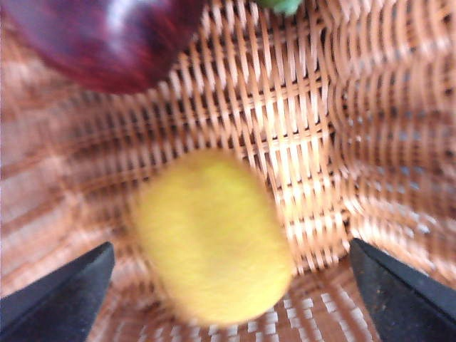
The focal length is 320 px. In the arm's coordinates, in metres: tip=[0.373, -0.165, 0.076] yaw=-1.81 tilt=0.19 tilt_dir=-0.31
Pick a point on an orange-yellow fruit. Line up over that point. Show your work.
Orange-yellow fruit: pixel (214, 239)
Spot straight below the gripper: (236, 249)
Error right in the picture ≈ -0.008 m
Error up in the picture ≈ 0.006 m
Picture right, in the arm's axes = (cos(yaw), sin(yaw)) = (cos(-1.81), sin(-1.81)) = (-0.237, -0.972)
Picture up, in the arm's axes = (-sin(yaw), cos(yaw)) = (0.972, -0.237)
Move = error right × picture right + error up × picture up = -0.008 × (-0.237, -0.972) + 0.006 × (0.972, -0.237) = (0.008, 0.006) m
Goal = tip + move = (0.373, -0.165) + (0.008, 0.006) = (0.381, -0.159) m
Distance to move = √(0.008² + 0.006²) = 0.010 m
Lined up already (within 0.02 m)? 0.010 < 0.02, so yes
